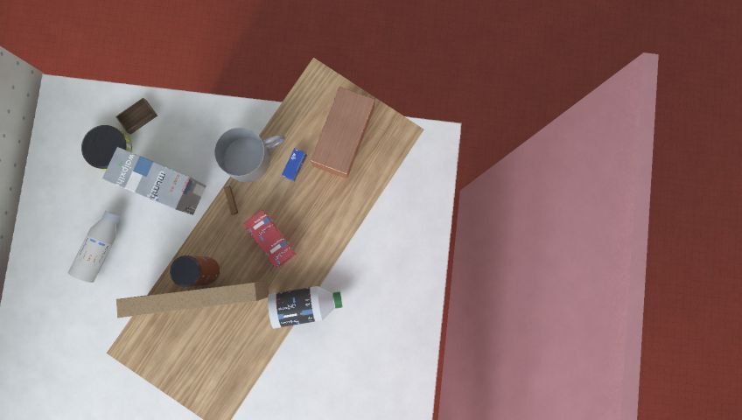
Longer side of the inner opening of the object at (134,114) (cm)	6.0
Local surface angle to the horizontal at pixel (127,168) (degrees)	0
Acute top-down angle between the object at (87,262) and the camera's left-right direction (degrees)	66
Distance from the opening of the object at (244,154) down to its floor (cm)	7.1
